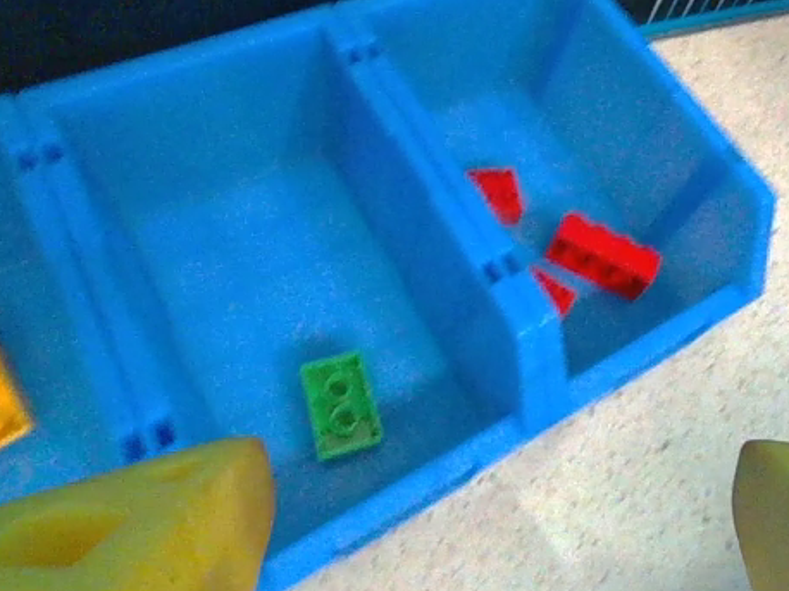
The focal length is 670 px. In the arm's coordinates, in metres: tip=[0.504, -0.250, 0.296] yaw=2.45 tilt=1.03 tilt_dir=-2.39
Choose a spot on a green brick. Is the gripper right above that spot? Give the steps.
Green brick: pixel (336, 385)
Going straight down, the gripper lands at: (382, 584)
Offset right in the image: about -0.033 m
Offset up in the image: about 0.092 m
Image right, in the arm's axes = (cos(yaw), sin(yaw)) = (cos(2.45), sin(2.45)) = (-0.770, 0.638)
Image up, in the arm's axes = (-sin(yaw), cos(yaw)) = (-0.638, -0.770)
Move = offset right * image right + offset up * image up = -0.033 * (-0.770, 0.638) + 0.092 * (-0.638, -0.770) = (-0.033, -0.092) m
Target = tip + move = (0.504, -0.250) + (-0.033, -0.092) = (0.471, -0.342) m
Length of the move = sqrt((-0.033)^2 + (-0.092)^2) = 0.098 m
Lined up (within 0.02 m)? 0.098 >= 0.02, so no
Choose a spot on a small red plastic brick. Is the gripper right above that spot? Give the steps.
Small red plastic brick: pixel (497, 183)
Going straight down, the gripper lands at: (382, 584)
Offset right in the image: about 0.050 m
Offset up in the image: about 0.225 m
Image right, in the arm's axes = (cos(yaw), sin(yaw)) = (cos(2.45), sin(2.45)) = (-0.770, 0.638)
Image up, in the arm's axes = (-sin(yaw), cos(yaw)) = (-0.638, -0.770)
Move = offset right * image right + offset up * image up = 0.050 * (-0.770, 0.638) + 0.225 * (-0.638, -0.770) = (-0.182, -0.141) m
Target = tip + move = (0.504, -0.250) + (-0.182, -0.141) = (0.322, -0.391) m
Length of the move = sqrt((-0.182)^2 + (-0.141)^2) = 0.230 m
Lined up (within 0.02 m)? 0.230 >= 0.02, so no
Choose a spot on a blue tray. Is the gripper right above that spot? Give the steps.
Blue tray: pixel (240, 205)
Going straight down, the gripper lands at: (382, 584)
Offset right in the image: about -0.105 m
Offset up in the image: about 0.202 m
Image right, in the arm's axes = (cos(yaw), sin(yaw)) = (cos(2.45), sin(2.45)) = (-0.770, 0.638)
Image up, in the arm's axes = (-sin(yaw), cos(yaw)) = (-0.638, -0.770)
Move = offset right * image right + offset up * image up = -0.105 * (-0.770, 0.638) + 0.202 * (-0.638, -0.770) = (-0.048, -0.223) m
Target = tip + move = (0.504, -0.250) + (-0.048, -0.223) = (0.456, -0.473) m
Length of the move = sqrt((-0.048)^2 + (-0.223)^2) = 0.228 m
Lined up (within 0.02 m)? 0.228 >= 0.02, so no
